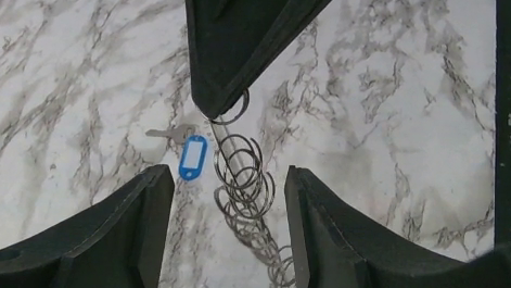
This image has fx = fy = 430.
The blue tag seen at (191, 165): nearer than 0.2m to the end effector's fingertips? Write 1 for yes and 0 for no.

0

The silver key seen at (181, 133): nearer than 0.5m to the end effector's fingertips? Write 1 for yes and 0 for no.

1

